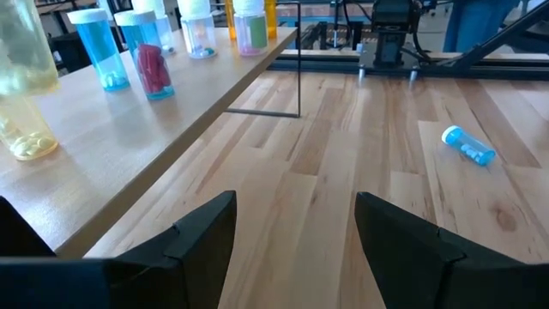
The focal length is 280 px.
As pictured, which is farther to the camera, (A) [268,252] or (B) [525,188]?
(B) [525,188]

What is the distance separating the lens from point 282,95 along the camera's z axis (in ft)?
1.881

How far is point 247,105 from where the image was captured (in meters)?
0.545

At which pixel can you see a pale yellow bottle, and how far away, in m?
(21,90), 0.148 m

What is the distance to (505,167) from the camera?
13.60 inches

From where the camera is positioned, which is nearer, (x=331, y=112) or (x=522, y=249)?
(x=522, y=249)

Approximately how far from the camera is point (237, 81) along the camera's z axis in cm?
24.2

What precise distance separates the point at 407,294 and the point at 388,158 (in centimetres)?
32.8

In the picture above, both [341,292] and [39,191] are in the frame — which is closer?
[39,191]

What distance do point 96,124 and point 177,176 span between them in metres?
0.189

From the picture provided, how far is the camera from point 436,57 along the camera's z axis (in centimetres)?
63.4

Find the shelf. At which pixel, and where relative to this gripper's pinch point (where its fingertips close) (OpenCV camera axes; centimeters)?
(129, 120), offset (-11.4, -4.5, 8.5)

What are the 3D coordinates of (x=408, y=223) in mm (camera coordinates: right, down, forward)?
(37, 19, 77)

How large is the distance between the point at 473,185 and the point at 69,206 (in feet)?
1.254

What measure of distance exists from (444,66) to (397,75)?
9.4 centimetres

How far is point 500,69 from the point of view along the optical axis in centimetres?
56.1

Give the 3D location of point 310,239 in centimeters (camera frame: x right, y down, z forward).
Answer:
(3.4, 8.3, 28.1)

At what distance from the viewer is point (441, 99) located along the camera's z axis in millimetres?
509

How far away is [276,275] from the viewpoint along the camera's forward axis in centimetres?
25.1
